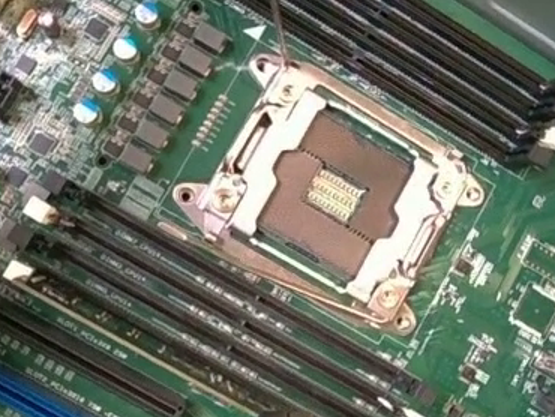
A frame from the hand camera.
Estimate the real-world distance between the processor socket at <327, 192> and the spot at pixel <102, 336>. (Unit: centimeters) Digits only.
9.8

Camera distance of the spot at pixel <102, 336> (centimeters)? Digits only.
21.0

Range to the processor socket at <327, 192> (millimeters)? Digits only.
225

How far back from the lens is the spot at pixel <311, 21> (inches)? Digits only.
8.9

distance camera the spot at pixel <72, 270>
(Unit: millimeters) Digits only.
208

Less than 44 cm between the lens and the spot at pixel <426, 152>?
Yep.

